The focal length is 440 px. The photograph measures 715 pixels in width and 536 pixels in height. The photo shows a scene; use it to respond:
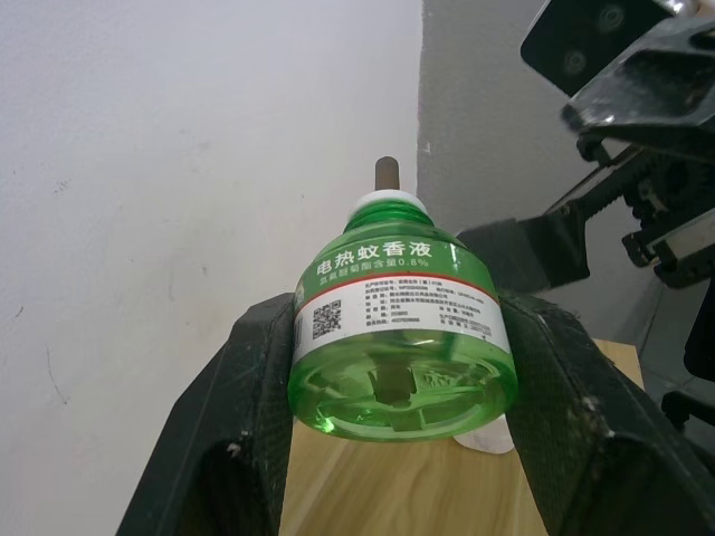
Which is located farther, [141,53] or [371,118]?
[371,118]

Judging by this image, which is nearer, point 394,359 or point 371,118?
point 394,359

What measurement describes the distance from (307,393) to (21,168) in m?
0.171

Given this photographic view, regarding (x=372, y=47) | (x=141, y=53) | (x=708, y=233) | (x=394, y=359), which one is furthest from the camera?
(x=372, y=47)

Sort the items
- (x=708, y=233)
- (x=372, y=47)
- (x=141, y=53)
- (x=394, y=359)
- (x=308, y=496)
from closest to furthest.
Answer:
(x=394, y=359) < (x=708, y=233) < (x=141, y=53) < (x=308, y=496) < (x=372, y=47)

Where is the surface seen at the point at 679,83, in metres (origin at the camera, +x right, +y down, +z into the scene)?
(0.059, -0.033, 0.079)

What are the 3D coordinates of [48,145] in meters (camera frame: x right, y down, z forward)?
(-0.130, -0.051, 0.184)

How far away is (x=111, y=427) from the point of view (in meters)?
0.223

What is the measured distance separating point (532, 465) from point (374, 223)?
5.1cm

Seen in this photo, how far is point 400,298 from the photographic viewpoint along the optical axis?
6.9 centimetres

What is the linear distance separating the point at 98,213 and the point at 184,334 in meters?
0.090

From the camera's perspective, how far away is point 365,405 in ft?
0.274

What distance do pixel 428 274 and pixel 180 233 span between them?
21.5 cm

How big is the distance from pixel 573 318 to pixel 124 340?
0.719ft

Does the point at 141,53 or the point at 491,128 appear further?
the point at 491,128

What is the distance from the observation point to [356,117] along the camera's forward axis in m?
0.467

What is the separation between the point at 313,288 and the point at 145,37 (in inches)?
8.29

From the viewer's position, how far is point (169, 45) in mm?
236

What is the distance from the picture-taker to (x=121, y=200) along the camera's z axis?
21.7 centimetres

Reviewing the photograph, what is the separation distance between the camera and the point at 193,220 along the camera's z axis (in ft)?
0.865

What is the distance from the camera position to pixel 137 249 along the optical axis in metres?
0.229

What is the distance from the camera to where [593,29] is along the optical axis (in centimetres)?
13.7

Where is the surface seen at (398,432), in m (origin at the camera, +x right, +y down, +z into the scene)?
(0.009, 0.035, 0.092)
